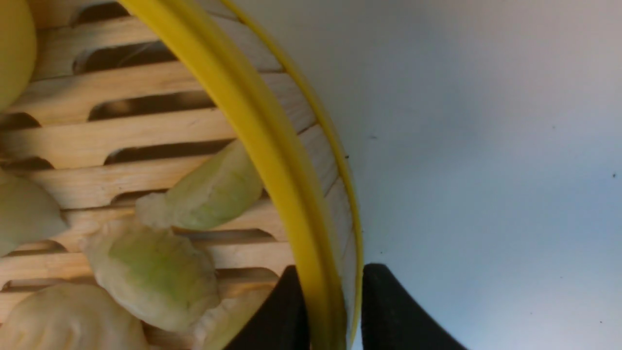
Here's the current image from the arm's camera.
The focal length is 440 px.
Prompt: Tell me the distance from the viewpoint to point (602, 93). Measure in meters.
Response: approx. 0.137 m

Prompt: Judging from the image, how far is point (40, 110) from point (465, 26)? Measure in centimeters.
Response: approx. 13.2 cm

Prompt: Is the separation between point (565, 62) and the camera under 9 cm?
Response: nope

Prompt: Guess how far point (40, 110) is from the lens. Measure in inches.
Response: approx. 5.2 in

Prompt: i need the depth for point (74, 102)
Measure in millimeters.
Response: approx. 132 mm

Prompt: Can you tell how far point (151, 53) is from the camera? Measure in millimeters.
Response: approx. 128 mm

